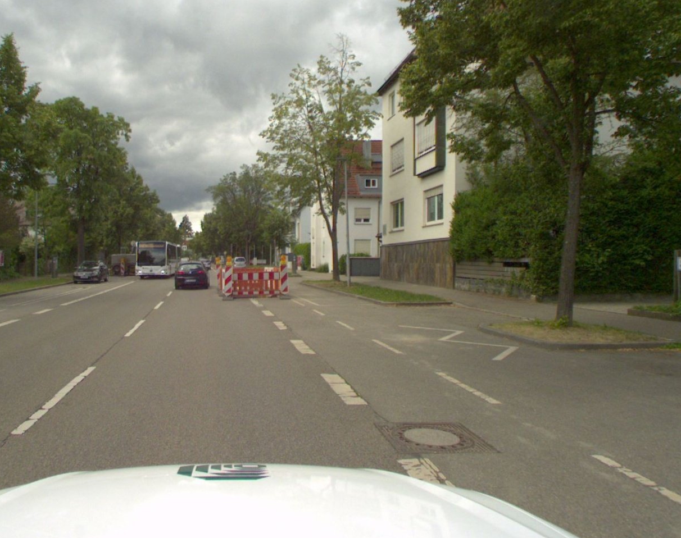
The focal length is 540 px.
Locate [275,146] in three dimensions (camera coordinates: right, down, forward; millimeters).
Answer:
(-3637, -6480, 29098)

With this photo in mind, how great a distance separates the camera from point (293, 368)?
7615 millimetres

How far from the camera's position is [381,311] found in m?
15.8

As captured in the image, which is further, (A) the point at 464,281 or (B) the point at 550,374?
(A) the point at 464,281

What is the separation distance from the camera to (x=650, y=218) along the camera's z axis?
18435 millimetres

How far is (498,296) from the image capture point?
19560 millimetres

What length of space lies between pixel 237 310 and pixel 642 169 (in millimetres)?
12814

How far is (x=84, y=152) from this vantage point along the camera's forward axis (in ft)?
126

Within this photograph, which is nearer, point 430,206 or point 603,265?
point 603,265

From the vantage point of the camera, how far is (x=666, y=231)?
18629 mm

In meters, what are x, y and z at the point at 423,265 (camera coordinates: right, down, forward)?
(3.49, -0.18, 26.40)

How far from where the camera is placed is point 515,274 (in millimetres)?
19263

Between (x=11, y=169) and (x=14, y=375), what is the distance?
1734cm

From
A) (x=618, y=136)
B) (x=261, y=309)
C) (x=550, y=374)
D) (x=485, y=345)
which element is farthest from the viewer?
(x=261, y=309)

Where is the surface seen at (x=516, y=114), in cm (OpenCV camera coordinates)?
(334, -305, 1193)

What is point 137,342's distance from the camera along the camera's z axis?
9.55m

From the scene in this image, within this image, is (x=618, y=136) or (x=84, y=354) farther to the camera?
(x=618, y=136)

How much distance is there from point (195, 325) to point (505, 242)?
11.3 meters

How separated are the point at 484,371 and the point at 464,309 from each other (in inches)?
365

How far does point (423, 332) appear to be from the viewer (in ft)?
38.2

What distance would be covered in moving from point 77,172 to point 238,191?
39989 mm

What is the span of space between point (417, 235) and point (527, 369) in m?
19.6

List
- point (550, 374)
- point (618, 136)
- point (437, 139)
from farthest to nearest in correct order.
point (437, 139) > point (618, 136) > point (550, 374)
